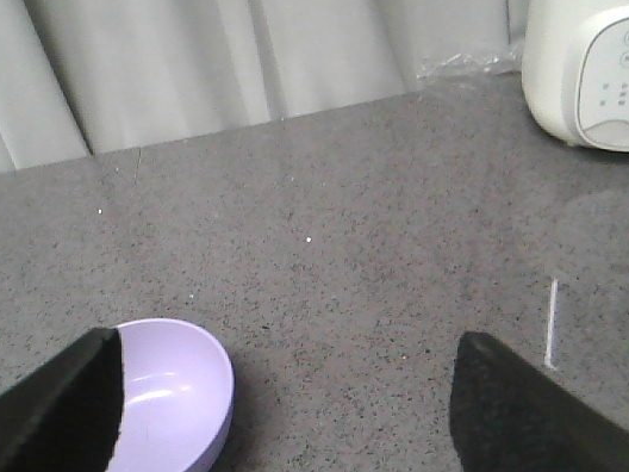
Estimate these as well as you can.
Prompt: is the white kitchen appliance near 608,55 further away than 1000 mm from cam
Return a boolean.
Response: False

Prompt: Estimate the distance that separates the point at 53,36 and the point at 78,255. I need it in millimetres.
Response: Roughly 273 mm

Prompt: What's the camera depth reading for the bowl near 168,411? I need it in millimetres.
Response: Roughly 405 mm

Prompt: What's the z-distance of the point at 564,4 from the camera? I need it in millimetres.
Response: Roughly 531 mm

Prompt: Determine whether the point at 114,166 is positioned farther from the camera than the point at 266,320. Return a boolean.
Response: True

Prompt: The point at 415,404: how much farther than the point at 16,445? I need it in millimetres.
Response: Roughly 328 mm

